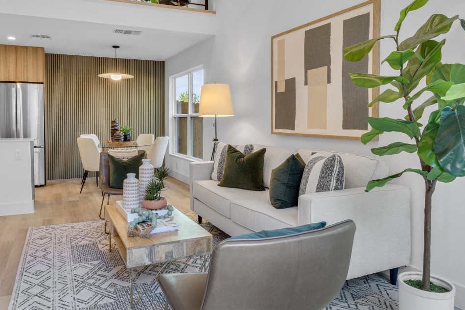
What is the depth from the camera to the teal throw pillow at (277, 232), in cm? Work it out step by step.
Edge pixels: (227, 239), (326, 225)
Real span across the view ≈ 36.1 cm
Apparent span = √((326 - 227)² + (239 - 225)²) = 100 px
Focal length ≈ 340 px
Distance = focal length · real span / apparent span = 340 · 36.1 / 100 = 122.7 cm
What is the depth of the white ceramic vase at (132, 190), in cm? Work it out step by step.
Edge pixels: (128, 173), (129, 211)
Real span across the view ≈ 30.0 cm
Apparent span = √((129 - 128)² + (211 - 173)²) = 38 px
Distance = focal length · real span / apparent span = 340 · 30.0 / 38 = 268.4 cm
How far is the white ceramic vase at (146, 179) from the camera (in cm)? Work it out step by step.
Edge pixels: (145, 158), (142, 206)
Real span across the view ≈ 38.2 cm
Apparent span = √((145 - 142)² + (206 - 158)²) = 48 px
Distance = focal length · real span / apparent span = 340 · 38.2 / 48 = 270.6 cm
